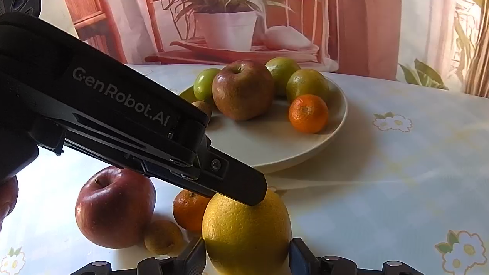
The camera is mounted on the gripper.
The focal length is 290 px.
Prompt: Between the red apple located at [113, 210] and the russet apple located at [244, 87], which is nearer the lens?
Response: red apple

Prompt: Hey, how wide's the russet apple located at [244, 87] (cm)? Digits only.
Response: 6.3

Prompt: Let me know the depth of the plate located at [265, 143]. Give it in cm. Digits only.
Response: 27.5

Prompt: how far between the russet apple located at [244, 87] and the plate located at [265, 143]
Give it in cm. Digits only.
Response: 5.8

